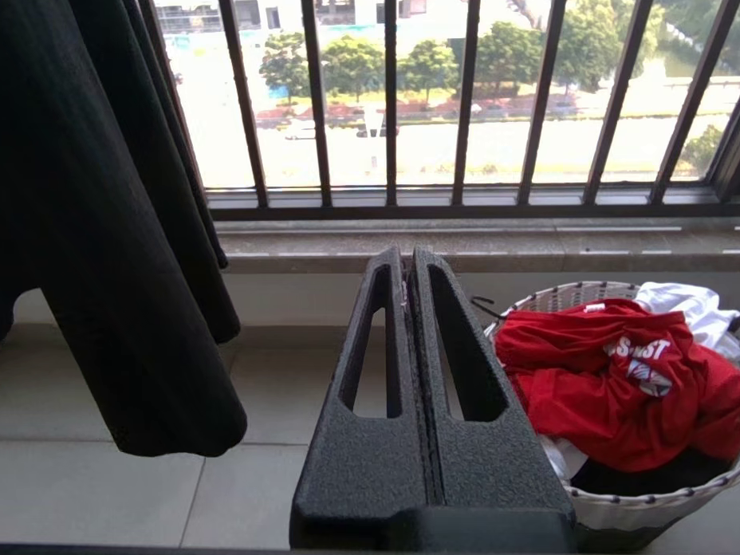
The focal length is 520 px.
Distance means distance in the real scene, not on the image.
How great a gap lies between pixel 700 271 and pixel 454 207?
48.5 centimetres

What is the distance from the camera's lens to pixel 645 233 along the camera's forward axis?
103.0 centimetres

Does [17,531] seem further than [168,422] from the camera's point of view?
Yes

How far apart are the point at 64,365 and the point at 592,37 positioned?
1.256 m

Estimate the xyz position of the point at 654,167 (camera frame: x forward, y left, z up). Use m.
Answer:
(1.022, -0.554, 0.214)

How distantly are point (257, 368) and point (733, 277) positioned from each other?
98.8 centimetres

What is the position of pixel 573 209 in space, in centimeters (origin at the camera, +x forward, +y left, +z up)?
(101.5, -39.4, 13.2)

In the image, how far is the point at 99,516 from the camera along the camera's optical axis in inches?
35.85

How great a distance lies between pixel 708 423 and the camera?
609 millimetres

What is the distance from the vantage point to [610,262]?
3.254 ft

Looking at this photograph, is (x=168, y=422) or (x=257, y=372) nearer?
(x=168, y=422)

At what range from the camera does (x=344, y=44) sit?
863 mm

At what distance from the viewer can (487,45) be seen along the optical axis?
86.3cm

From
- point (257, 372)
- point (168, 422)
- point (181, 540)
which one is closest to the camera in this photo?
point (168, 422)

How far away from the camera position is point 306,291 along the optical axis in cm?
106.6

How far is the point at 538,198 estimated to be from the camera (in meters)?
1.026

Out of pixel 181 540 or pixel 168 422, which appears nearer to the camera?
pixel 168 422

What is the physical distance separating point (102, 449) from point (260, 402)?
1.048ft

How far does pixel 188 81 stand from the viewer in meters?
0.914

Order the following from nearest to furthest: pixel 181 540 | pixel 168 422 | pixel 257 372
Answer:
pixel 168 422, pixel 181 540, pixel 257 372

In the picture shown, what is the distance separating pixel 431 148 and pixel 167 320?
766 mm

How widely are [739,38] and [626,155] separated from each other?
0.242 metres

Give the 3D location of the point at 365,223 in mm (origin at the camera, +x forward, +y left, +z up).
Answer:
(1054, 11, 109)
